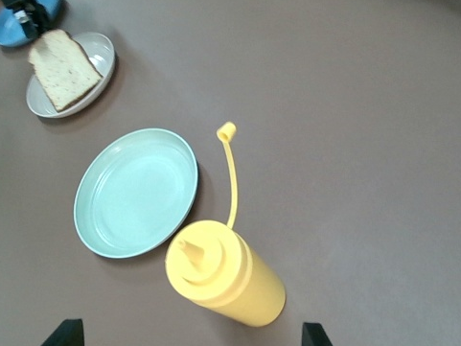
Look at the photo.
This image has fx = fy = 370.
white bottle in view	no
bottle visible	yes
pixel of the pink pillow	can't see any pink pillow
